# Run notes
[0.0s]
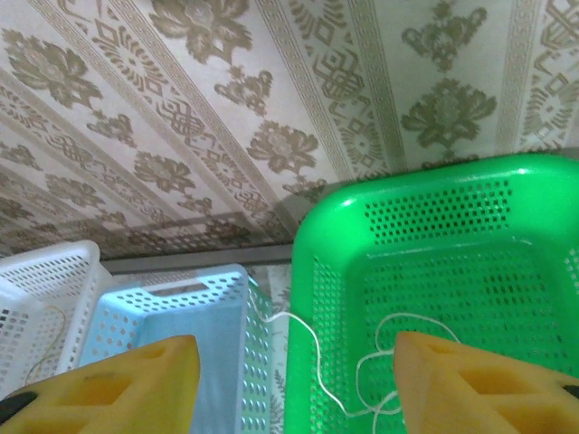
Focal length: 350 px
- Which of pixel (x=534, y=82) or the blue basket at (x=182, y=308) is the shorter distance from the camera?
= pixel (x=534, y=82)
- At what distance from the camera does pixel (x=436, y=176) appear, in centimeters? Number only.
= 32.2
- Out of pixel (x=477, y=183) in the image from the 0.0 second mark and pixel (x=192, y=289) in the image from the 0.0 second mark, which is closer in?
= pixel (x=477, y=183) in the image from the 0.0 second mark
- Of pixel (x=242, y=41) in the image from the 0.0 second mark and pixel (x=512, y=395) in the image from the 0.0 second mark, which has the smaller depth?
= pixel (x=512, y=395) in the image from the 0.0 second mark
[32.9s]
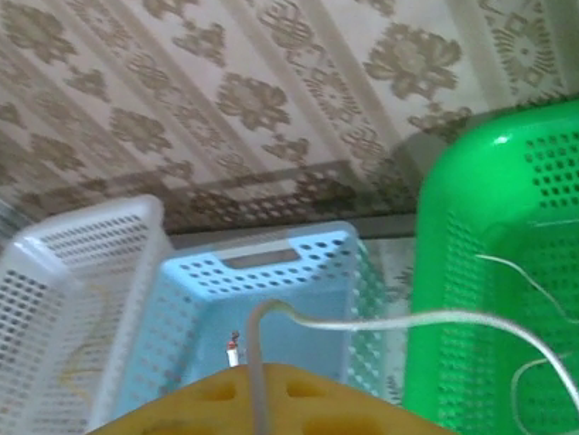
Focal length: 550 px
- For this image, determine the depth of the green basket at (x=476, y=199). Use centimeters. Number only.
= 41.6
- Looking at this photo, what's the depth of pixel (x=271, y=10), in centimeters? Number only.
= 37.7
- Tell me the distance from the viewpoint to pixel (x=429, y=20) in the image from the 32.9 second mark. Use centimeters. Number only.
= 35.6
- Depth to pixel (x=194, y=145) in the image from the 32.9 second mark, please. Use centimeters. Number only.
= 53.9
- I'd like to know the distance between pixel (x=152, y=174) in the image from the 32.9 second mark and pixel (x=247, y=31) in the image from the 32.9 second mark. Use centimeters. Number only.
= 25.9
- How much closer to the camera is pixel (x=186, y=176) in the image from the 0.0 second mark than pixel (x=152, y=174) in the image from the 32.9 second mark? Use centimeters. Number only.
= 22.7
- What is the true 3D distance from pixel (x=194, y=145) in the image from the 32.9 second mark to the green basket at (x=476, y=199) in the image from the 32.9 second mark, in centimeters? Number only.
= 26.8
